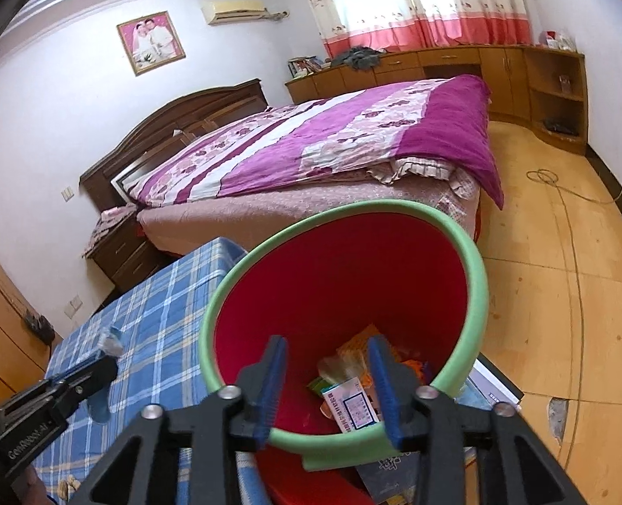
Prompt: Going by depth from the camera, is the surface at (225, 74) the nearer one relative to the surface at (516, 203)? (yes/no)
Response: no

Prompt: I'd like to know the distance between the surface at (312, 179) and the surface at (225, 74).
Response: about 2515mm

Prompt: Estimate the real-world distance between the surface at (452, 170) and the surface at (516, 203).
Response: about 908mm

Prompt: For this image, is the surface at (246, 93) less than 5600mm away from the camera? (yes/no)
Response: yes

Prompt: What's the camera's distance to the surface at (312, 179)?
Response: about 699mm

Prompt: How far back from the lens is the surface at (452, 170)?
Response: about 463mm

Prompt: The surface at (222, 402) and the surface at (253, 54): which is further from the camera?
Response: the surface at (253, 54)

